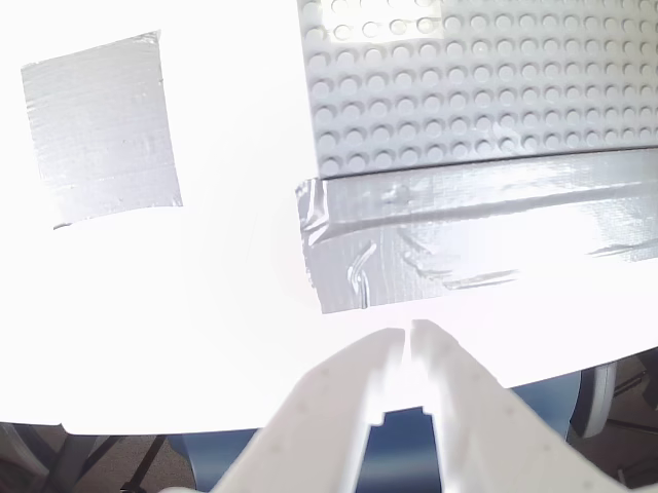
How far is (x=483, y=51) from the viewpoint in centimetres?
16.2

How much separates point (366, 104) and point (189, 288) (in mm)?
87

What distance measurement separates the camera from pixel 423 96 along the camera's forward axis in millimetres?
167

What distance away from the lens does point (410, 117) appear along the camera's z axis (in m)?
0.169

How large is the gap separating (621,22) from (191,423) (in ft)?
0.750

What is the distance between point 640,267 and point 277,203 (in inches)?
6.01

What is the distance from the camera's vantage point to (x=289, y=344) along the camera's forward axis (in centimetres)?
20.0

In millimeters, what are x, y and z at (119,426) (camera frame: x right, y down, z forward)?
(-99, 90, 209)

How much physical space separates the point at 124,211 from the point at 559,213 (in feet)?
0.501

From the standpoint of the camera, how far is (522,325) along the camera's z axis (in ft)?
0.688

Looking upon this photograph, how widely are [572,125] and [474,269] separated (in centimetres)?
6.3

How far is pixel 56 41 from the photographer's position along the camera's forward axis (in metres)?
0.147

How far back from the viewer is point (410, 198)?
18.0 centimetres

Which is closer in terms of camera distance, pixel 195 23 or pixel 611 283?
pixel 195 23

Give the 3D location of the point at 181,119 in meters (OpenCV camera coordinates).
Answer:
(-0.051, -0.031, 0.163)

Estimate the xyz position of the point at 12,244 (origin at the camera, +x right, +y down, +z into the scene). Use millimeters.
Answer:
(-125, 9, 173)

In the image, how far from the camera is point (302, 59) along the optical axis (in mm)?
159

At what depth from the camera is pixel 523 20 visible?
0.159 m

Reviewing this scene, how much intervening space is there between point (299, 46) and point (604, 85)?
105 millimetres
